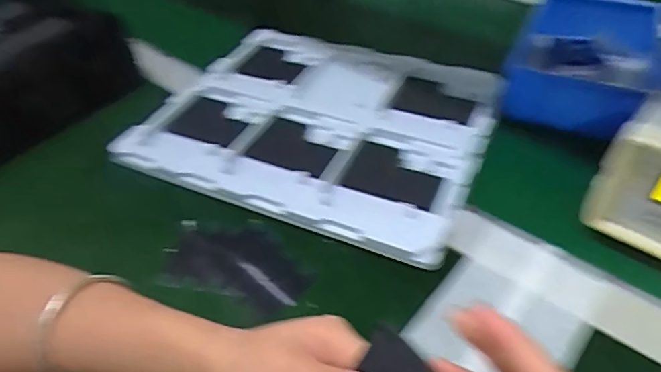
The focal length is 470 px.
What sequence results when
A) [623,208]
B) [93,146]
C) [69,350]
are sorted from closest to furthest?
[69,350]
[623,208]
[93,146]

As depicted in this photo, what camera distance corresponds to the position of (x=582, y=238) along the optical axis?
388mm

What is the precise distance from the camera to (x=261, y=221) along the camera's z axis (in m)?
0.40

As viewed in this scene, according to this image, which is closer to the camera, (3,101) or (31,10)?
(3,101)

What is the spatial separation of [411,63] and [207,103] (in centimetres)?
24.4

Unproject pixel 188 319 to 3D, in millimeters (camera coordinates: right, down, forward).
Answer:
(-84, 79, 275)

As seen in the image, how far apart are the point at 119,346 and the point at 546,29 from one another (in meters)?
0.55

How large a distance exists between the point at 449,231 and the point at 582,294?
10.3cm

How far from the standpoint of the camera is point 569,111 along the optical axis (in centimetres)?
47.0

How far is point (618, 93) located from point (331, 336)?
0.39m

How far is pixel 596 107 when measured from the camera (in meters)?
0.46

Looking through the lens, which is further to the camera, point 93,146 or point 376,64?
point 376,64

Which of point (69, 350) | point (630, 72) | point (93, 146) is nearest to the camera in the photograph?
point (69, 350)

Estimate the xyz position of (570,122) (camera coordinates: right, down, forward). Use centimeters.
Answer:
(24.5, -6.5, 47.7)

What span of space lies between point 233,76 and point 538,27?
0.36 metres

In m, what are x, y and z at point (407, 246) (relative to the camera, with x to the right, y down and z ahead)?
(0.060, 0.047, 0.360)

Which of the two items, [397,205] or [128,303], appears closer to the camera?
[128,303]

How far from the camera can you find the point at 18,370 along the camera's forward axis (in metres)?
0.27

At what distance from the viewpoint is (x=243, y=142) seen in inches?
18.37

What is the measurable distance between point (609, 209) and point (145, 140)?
41.1cm

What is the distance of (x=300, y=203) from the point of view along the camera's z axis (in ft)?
1.29

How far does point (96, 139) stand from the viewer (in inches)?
18.76

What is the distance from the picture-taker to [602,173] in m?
0.34
